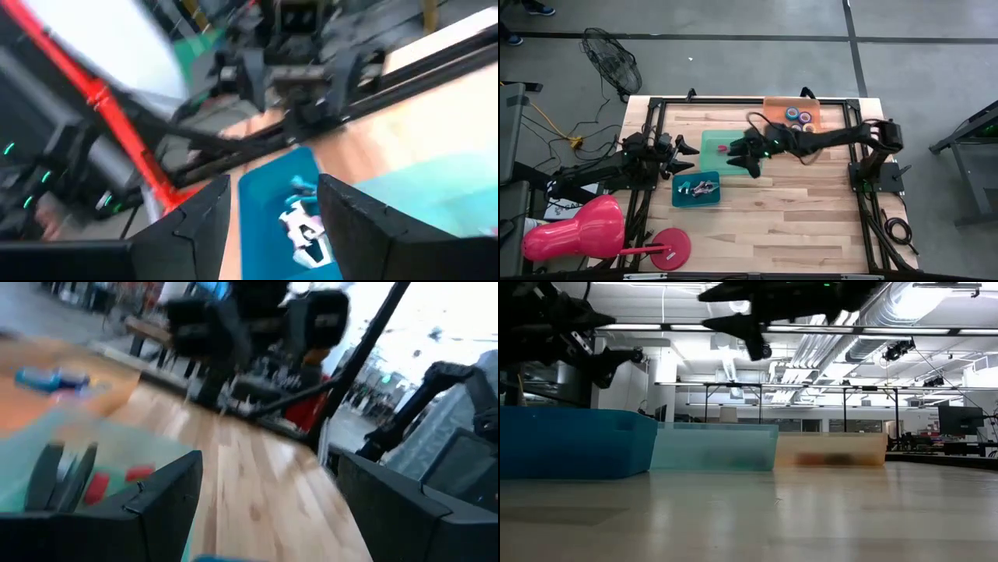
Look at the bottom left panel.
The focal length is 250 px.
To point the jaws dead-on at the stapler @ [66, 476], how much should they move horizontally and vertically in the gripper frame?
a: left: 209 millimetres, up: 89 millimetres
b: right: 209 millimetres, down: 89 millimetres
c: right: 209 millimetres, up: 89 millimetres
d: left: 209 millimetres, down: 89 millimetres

d

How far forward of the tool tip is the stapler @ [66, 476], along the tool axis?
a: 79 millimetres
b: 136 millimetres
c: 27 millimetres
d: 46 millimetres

b

